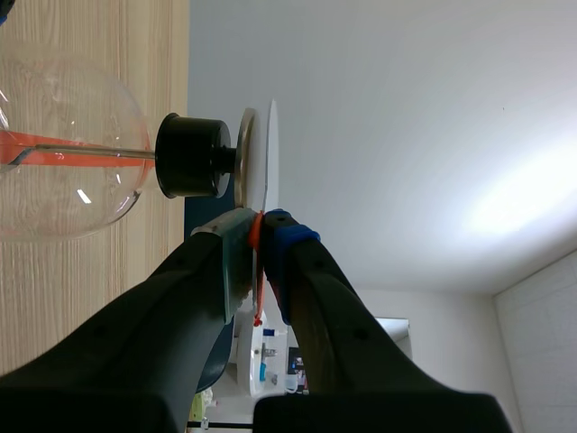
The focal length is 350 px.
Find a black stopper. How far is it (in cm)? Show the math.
Location: (190, 155)
Opposite edges: (155, 155), (235, 155)
Span in the image = 235 − 155 = 80 px
Physical span ≈ 3.4 cm
Distance from the camera = focal length × physical span / span in the image = 350 × 3.4 / 80 = 14.9 cm
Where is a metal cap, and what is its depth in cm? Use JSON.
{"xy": [245, 161], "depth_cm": 15.1}
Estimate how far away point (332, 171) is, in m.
1.59
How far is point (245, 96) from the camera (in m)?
1.23
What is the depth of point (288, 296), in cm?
10.4
